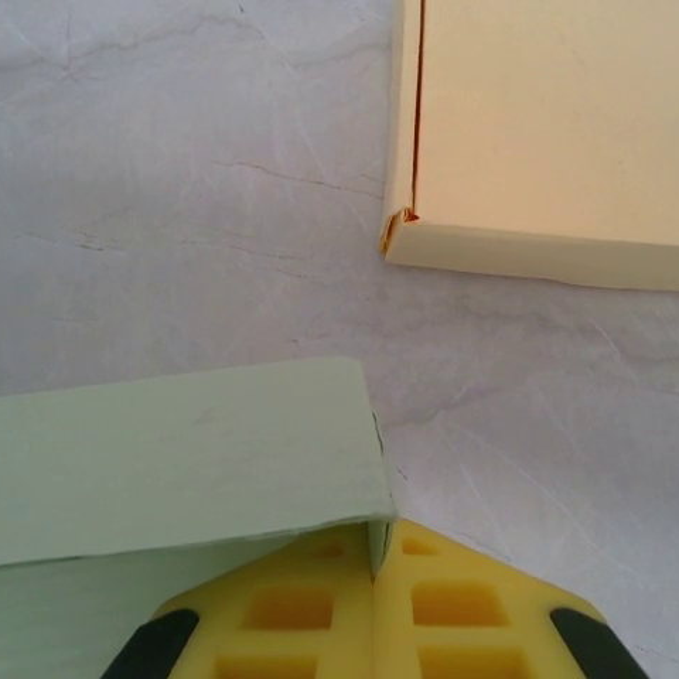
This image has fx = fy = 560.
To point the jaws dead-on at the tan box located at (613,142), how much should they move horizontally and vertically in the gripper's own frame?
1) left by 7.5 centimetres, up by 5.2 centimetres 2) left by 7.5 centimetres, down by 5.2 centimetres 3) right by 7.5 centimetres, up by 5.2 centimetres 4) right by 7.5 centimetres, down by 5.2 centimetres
3)
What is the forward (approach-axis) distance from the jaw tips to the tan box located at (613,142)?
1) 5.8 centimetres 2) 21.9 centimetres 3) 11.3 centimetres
3)
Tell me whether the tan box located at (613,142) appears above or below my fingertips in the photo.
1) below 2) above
2)
